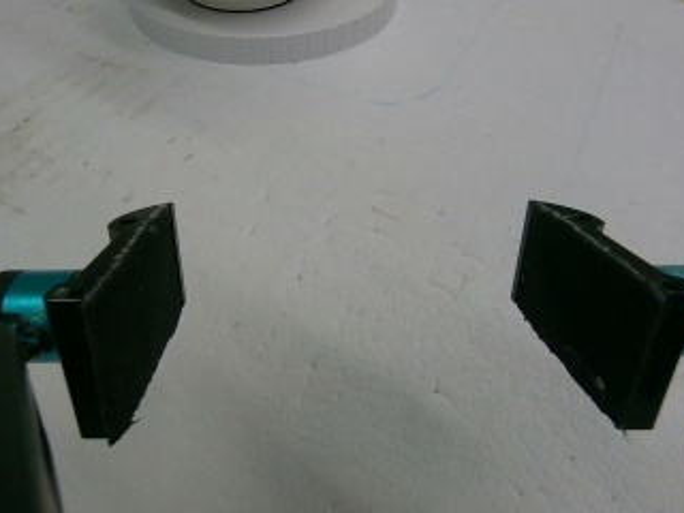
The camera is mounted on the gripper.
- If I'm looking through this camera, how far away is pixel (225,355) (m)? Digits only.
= 0.141
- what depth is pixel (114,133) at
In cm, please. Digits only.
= 20.4
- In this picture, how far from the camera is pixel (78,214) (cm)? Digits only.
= 17.3
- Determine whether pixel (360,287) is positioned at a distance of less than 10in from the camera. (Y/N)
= Y
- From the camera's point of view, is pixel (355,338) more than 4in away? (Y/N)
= Y
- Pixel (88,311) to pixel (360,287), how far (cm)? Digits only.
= 10.1
